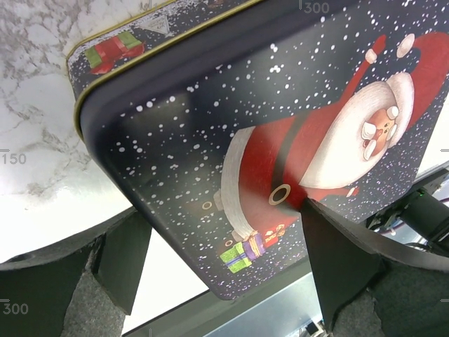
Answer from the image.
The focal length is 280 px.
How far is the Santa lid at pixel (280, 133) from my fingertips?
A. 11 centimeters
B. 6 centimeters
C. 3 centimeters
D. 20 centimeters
B
